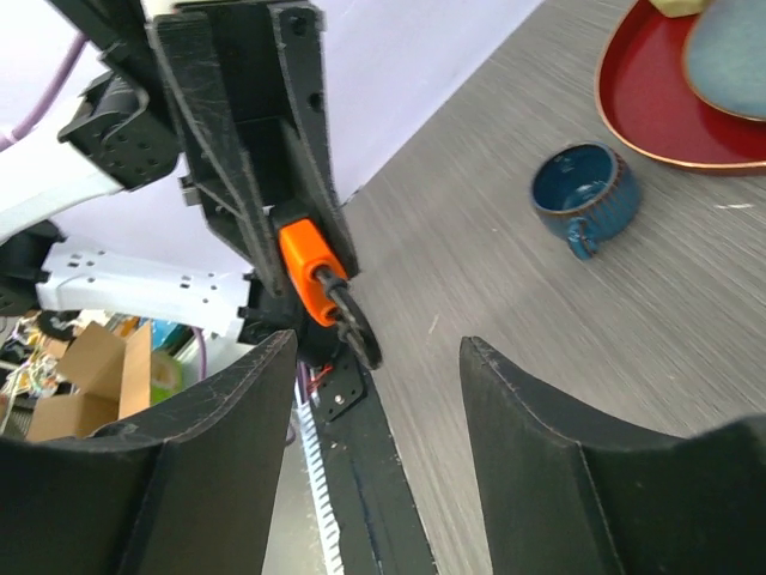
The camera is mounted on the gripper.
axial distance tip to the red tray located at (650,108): 13.4 in.
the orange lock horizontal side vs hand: Left.
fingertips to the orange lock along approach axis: 1.9 in.
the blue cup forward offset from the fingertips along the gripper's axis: 8.5 in.
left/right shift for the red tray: Right 10.2 in.
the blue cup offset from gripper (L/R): Right 6.9 in.
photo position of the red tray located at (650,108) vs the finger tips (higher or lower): Higher.
